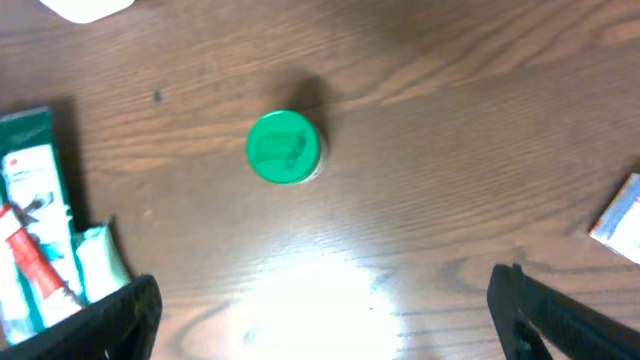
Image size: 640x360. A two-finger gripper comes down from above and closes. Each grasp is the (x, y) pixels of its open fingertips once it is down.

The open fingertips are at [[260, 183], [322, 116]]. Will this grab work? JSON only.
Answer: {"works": true}

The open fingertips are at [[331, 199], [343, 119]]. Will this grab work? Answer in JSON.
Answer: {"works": false, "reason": "slips"}

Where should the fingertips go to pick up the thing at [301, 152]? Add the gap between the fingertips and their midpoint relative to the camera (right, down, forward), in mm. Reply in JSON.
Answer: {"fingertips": [[277, 192], [303, 107]], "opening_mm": 87, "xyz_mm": [-26, -28, 316]}

